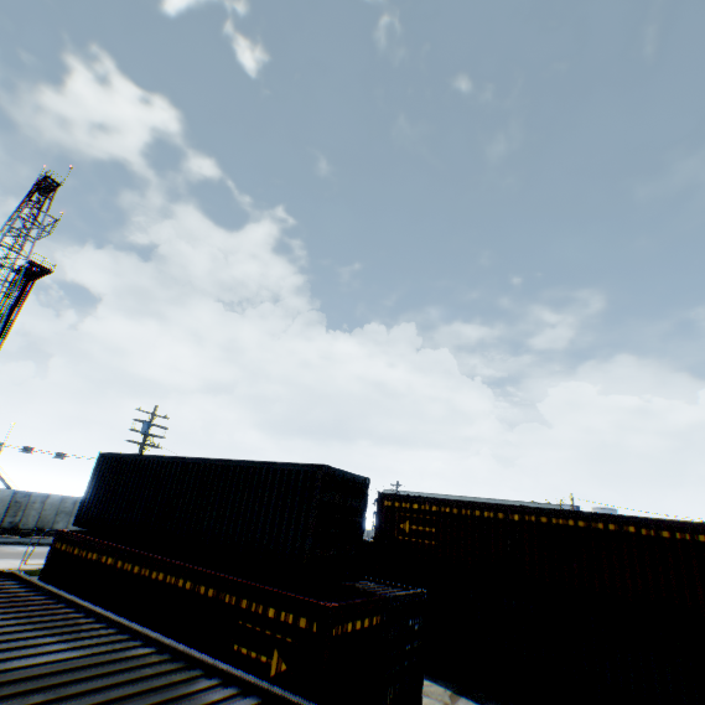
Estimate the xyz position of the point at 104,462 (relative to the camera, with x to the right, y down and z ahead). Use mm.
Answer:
(-10627, 4805, 17039)

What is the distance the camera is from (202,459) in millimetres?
13911

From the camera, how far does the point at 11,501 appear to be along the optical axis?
3209 cm

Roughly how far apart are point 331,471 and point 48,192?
169 ft

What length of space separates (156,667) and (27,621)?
2.31 meters

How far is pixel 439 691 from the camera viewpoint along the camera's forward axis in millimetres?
12734

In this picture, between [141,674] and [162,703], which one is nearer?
[162,703]

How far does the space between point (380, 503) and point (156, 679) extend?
14710mm

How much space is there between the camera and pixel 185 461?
14.3 meters

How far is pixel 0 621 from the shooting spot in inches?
205

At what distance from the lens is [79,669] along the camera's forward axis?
166 inches

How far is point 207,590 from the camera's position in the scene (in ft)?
33.1

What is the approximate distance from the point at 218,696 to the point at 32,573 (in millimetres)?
24714

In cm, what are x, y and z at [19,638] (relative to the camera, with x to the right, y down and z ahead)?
(-399, 345, 476)

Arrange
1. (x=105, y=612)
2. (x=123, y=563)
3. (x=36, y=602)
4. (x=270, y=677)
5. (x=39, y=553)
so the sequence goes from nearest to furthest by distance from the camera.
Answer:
(x=105, y=612) → (x=36, y=602) → (x=270, y=677) → (x=123, y=563) → (x=39, y=553)

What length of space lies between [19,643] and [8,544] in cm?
3447

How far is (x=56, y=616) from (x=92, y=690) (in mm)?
2602

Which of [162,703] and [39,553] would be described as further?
[39,553]

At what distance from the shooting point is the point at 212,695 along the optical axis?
157 inches

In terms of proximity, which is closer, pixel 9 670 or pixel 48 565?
pixel 9 670

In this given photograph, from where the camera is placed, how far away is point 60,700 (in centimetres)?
357

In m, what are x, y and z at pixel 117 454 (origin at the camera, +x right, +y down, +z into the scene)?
(-9.95, 4.37, 16.79)

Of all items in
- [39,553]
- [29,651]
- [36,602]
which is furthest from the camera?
[39,553]
